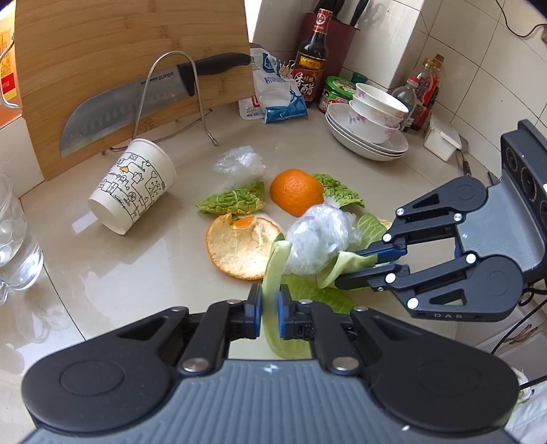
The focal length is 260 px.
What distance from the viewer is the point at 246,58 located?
0.33 metres

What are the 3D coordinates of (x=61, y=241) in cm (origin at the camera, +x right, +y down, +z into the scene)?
(-22.7, 1.3, 20.9)

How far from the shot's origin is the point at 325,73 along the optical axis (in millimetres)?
519

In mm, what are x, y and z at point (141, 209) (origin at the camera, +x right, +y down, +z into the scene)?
(-128, -20, 230)

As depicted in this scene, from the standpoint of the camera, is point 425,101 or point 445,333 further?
point 425,101

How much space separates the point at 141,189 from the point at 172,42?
203mm

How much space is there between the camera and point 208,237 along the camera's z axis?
9.08 inches

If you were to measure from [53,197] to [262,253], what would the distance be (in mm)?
280

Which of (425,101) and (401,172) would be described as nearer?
(401,172)

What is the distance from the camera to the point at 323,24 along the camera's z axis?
0.40m

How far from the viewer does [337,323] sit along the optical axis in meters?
0.09

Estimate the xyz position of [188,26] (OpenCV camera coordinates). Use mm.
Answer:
(-111, -275, 250)

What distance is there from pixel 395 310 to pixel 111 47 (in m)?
0.43

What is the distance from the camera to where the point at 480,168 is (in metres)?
0.72

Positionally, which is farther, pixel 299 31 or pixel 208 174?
pixel 299 31

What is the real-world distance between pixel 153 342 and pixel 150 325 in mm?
15

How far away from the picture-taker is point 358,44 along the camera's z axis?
0.51 meters

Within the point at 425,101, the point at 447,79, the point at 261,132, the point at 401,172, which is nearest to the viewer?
the point at 261,132

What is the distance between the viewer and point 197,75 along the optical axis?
286 millimetres

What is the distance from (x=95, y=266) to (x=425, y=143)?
78.0 centimetres

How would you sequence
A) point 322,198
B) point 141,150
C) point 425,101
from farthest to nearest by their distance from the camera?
point 425,101 > point 322,198 > point 141,150

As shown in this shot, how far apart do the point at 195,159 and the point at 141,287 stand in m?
0.20

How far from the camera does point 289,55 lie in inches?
21.42
